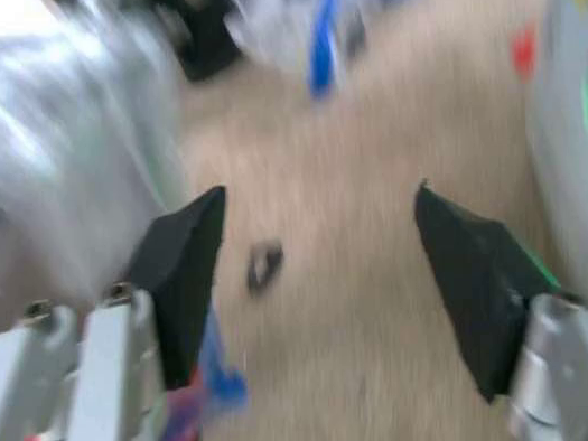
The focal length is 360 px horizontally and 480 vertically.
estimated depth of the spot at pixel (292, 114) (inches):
27.3
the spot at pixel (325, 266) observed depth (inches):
19.7
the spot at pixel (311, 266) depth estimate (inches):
20.1
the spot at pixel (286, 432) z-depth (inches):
16.3
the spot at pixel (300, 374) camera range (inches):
17.4
